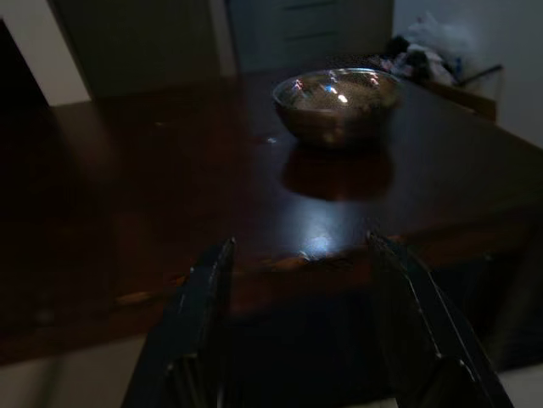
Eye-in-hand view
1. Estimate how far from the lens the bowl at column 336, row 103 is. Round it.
46 centimetres.
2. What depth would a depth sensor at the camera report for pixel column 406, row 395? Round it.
8 centimetres.
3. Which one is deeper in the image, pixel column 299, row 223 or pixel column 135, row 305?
Pixel column 299, row 223.
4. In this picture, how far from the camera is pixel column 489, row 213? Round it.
29 centimetres.
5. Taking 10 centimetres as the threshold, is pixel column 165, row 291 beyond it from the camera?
Yes.
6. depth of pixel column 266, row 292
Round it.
28 centimetres.
